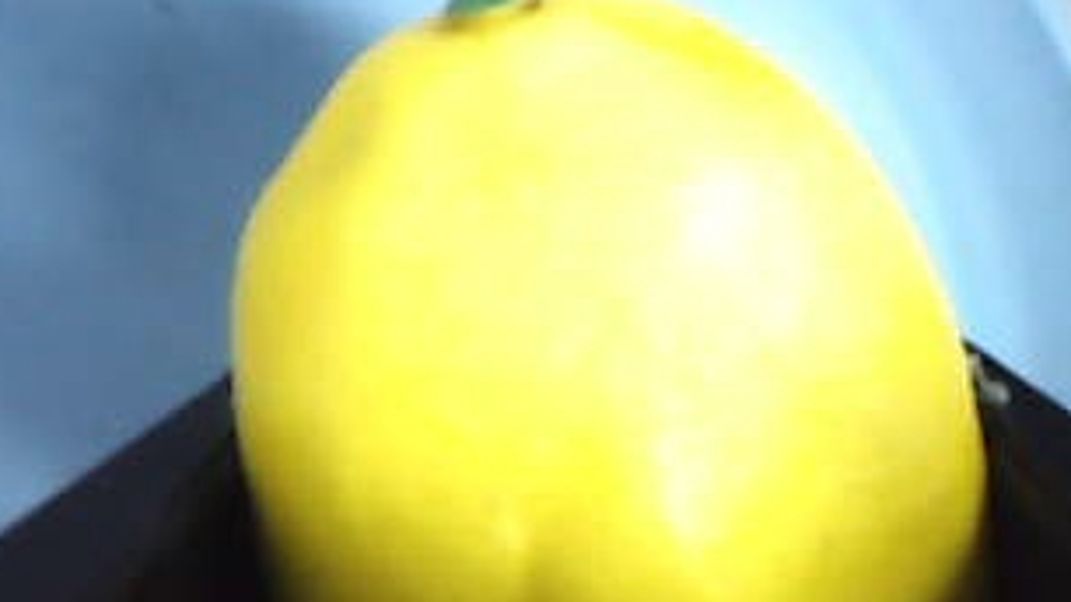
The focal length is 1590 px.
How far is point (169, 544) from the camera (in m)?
0.099
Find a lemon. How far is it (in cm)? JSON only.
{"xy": [610, 439], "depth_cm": 9.2}
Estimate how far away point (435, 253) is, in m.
0.097
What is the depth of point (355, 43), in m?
0.280
